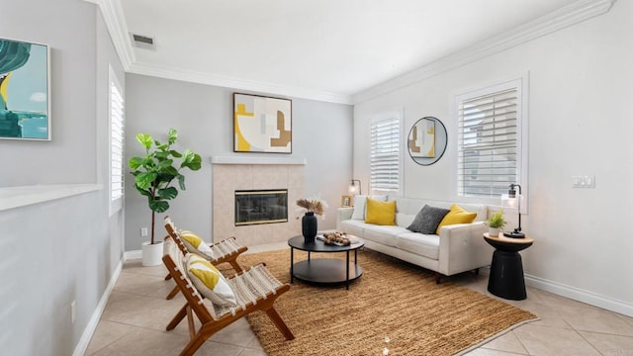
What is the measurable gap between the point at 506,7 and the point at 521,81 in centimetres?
86

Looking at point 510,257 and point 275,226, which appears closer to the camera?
point 510,257

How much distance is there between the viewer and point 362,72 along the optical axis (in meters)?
4.74

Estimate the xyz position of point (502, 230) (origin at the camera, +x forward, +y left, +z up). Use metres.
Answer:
(3.46, -2.19, -0.62)

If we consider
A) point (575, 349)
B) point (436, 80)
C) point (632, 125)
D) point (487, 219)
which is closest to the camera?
point (575, 349)

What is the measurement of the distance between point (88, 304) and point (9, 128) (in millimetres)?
1450

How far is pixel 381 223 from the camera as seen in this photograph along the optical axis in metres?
4.47

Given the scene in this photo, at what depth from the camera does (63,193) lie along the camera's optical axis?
1623 mm

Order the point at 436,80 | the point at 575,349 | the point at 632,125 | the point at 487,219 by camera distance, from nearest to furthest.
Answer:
1. the point at 575,349
2. the point at 632,125
3. the point at 487,219
4. the point at 436,80

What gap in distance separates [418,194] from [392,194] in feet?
1.98

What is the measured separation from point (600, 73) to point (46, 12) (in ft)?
15.8

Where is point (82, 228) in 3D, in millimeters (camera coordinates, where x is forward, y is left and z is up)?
(2068, 1645, -358)

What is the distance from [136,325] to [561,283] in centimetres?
402

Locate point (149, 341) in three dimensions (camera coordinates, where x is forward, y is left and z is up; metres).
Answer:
(2.19, 1.24, -1.22)

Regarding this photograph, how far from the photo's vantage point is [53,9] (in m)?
2.36

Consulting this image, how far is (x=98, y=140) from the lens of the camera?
8.34ft

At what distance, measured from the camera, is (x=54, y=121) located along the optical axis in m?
2.35

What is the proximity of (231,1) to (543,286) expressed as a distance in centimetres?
430

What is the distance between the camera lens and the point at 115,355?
6.64ft

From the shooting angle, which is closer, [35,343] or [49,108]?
[35,343]

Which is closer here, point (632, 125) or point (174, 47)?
point (632, 125)

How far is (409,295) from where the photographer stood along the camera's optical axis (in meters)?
2.99

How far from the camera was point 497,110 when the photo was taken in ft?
11.7
